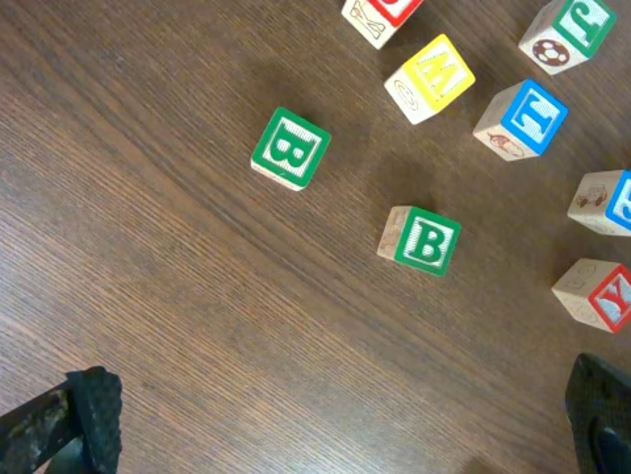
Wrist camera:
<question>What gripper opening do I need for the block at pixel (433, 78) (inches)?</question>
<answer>Roughly 1.5 in</answer>
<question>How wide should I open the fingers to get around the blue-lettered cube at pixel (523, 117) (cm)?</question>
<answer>Roughly 4.0 cm</answer>
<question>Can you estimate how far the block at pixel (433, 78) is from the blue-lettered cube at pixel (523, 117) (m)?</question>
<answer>Roughly 0.054 m</answer>
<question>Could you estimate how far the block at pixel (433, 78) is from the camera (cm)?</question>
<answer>Roughly 21.6 cm</answer>
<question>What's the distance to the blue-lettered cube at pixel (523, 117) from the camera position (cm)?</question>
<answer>Roughly 22.5 cm</answer>
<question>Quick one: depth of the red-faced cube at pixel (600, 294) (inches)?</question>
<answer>Roughly 9.5 in</answer>
